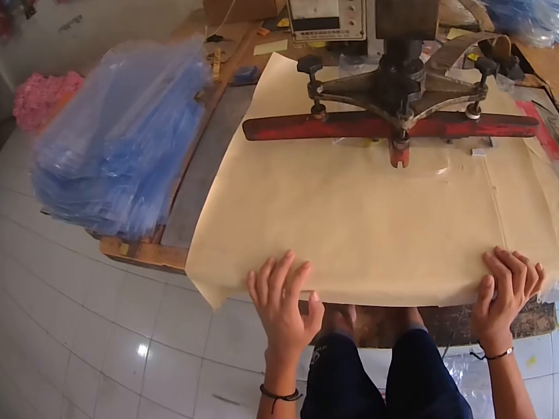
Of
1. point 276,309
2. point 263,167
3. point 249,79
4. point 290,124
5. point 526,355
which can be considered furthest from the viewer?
point 526,355

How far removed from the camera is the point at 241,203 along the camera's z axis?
477 mm

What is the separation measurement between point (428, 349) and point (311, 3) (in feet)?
2.456

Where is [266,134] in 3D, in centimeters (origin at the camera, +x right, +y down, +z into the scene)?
(-2.3, -11.6, 47.8)

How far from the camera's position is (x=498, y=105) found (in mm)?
459

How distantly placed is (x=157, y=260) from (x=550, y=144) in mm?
703

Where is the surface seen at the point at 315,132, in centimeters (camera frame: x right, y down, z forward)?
(5.3, -11.6, 45.7)

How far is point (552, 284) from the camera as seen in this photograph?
31.6 centimetres

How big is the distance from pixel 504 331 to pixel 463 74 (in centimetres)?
52.1

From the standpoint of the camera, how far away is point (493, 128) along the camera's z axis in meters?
0.383

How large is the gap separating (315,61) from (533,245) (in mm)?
397

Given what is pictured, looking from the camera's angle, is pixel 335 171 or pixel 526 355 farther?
pixel 526 355

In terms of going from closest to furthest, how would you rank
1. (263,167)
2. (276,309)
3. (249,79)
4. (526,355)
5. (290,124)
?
(276,309), (290,124), (263,167), (249,79), (526,355)

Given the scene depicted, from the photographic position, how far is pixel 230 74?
697 millimetres

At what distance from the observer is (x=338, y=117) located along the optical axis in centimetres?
43.8

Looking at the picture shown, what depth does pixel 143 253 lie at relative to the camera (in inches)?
18.58

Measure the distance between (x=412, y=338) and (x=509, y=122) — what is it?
0.489m

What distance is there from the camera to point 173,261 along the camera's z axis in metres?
0.453

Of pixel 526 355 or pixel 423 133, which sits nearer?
pixel 423 133

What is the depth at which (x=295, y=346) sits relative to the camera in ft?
1.319

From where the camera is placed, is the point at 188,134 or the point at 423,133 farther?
the point at 188,134

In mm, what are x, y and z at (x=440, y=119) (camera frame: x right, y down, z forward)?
(236, -133, 398)

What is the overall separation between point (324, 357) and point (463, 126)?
53.6 cm
